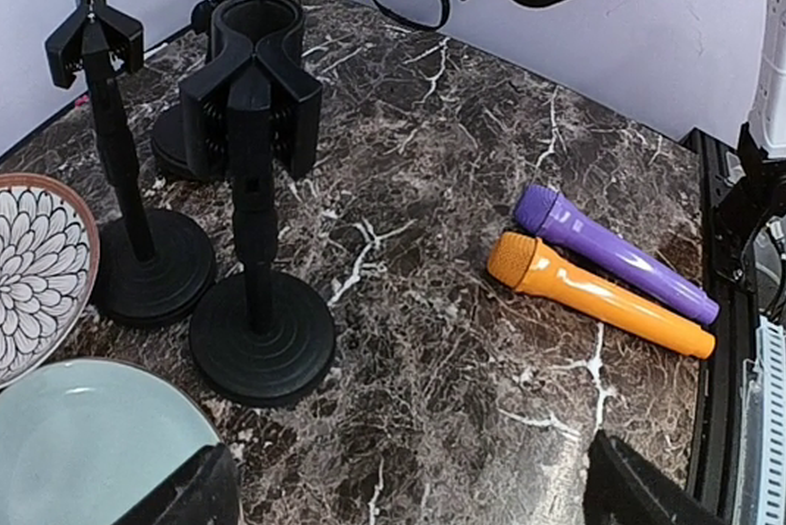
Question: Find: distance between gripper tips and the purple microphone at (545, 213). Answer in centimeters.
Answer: 37.6 cm

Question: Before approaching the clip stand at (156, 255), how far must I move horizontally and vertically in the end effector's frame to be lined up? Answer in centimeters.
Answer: left 19.5 cm, then down 9.5 cm

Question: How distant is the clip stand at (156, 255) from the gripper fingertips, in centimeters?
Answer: 33.1 cm

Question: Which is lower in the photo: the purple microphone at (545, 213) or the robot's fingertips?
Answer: the robot's fingertips

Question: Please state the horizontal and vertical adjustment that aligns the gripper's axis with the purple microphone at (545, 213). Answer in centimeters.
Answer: right 12.6 cm, then down 10.0 cm

